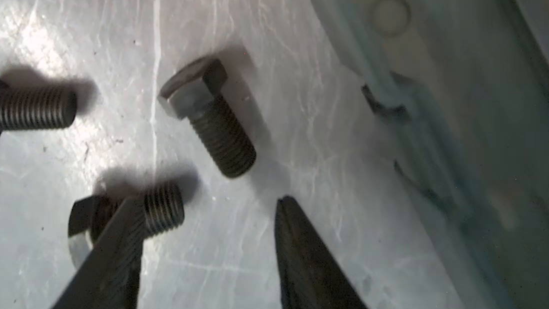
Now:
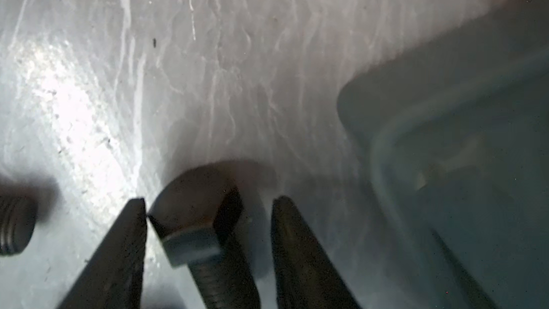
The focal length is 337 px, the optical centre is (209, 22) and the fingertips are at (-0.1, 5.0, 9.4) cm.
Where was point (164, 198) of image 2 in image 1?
[174, 77]
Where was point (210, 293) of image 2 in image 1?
[209, 137]
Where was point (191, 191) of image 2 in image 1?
[192, 67]
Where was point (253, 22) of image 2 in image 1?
out of view
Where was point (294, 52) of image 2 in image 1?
out of view
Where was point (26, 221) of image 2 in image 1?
[71, 105]
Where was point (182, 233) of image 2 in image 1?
[180, 89]
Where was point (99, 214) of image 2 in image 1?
[127, 101]
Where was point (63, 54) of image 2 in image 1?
out of view
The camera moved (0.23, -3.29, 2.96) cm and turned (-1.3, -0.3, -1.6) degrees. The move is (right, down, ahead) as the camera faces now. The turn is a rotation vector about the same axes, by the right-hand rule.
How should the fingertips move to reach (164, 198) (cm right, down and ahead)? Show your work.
In image 1: (174, 77)
Lens distortion: small
Corrected for the turn = (174, 77) rotated by (1.3, 0.3, 1.6) degrees = (174, 68)
Parallax in y = 68 − 198 = -130 px
Pixels from centre = 68 − 22 = 46 px
Depth = (focal length × move down − pixels from centre × move ahead) ÷ parallax = (337 × (-3.29) − 46 × 2.96) ÷ (-130) = (-1108.73 − 136.16) ÷ (-130) = -1244.89 ÷ (-130) = 9.6 cm
Right of the camera ≈ -1.3 cm
Down from the camera ≈ 4.7 cm
Offset = (right, down, depth) − fingertips = (-1.3, 4.7, 9.6) − (-0.1, 5.0, 9.4) = (-1.2, -0.3, 0.2) cm
Between the fingers? yes
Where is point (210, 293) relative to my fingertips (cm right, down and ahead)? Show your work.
In image 1: (209, 137)
Lens distortion: small
Corrected for the turn = (209, 137) rotated by (1.3, 0.3, 1.6) degrees = (208, 129)
Parallax in y = 129 − 293 = -164 px
Pixels from centre = 129 − 22 = 107 px
Depth = (focal length × move down − pixels from centre × move ahead) ÷ parallax = (337 × (-3.29) − 107 × 2.96) ÷ (-164) = (-1108.73 − 316.72) ÷ (-164) = -1425.45 ÷ (-164) = 8.7 cm
Right of the camera ≈ 0.0 cm
Down from the camera ≈ 6.6 cm
Offset = (right, down, depth) − fingertips = (0.0, 6.6, 8.7) − (-0.1, 5.0, 9.4) = (0.1, 1.6, -0.7) cm
Between the fingers? maybe
